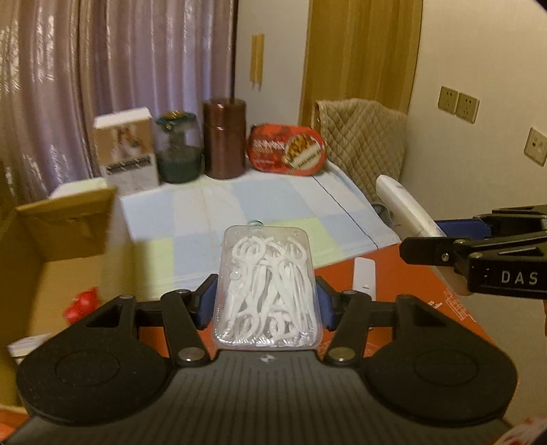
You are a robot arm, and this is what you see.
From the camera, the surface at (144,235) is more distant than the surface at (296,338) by 34 centimeters.
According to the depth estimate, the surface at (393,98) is 82 centimeters from the camera.
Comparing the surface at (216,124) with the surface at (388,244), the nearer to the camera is the surface at (388,244).
